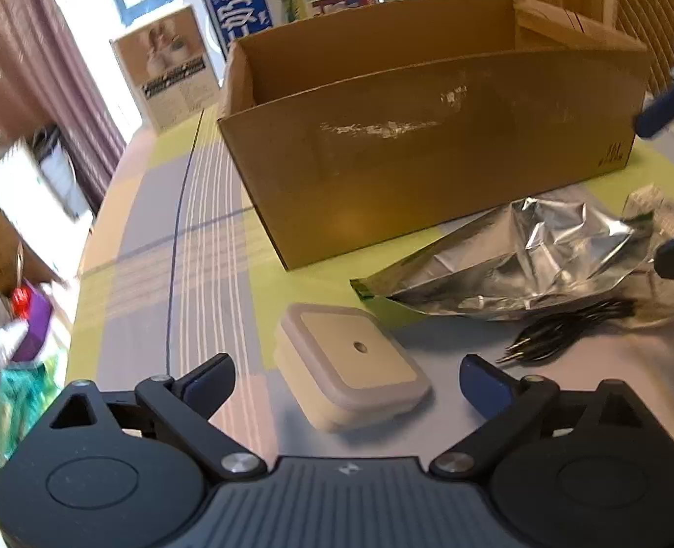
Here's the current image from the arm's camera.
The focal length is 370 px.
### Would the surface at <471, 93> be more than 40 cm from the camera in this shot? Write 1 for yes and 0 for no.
0

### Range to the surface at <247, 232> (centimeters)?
30.5 cm.

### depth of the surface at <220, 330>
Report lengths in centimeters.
24.2 cm.

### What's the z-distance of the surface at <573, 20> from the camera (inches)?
9.1 in.

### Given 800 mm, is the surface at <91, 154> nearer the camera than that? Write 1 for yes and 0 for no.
0

